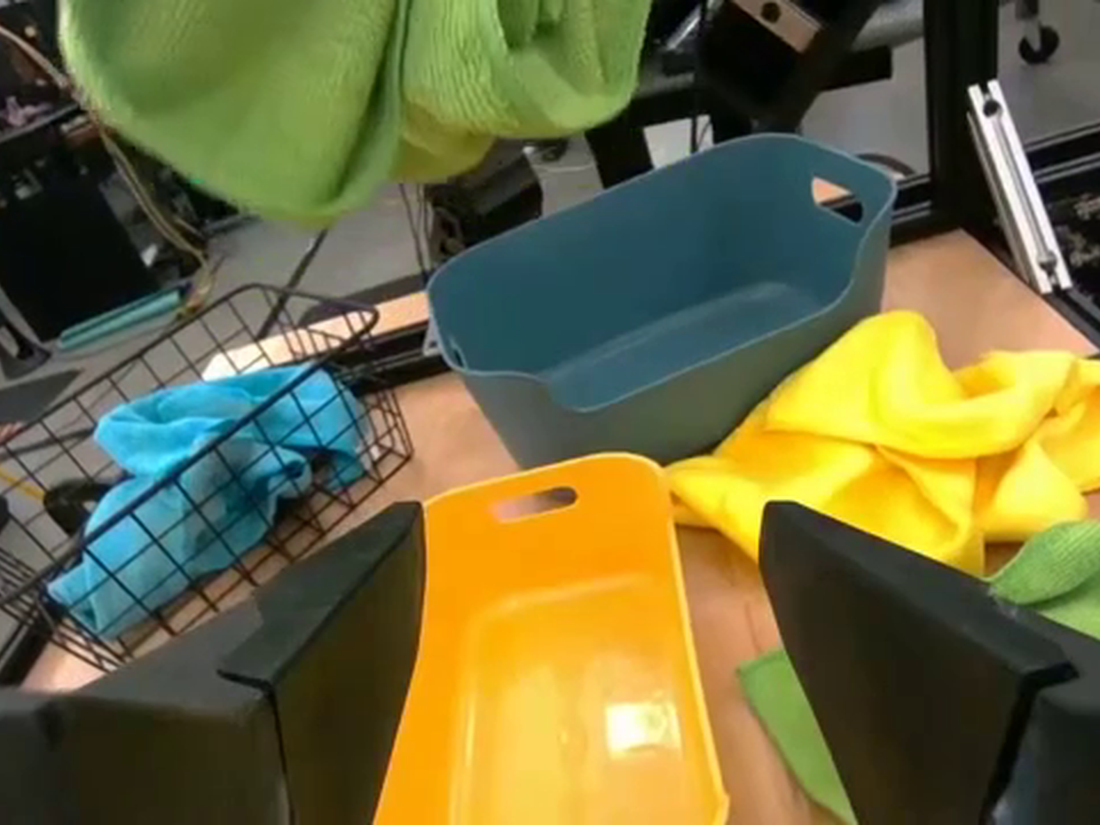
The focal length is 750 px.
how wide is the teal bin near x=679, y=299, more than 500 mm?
No

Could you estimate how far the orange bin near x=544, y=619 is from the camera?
Roughly 409 mm

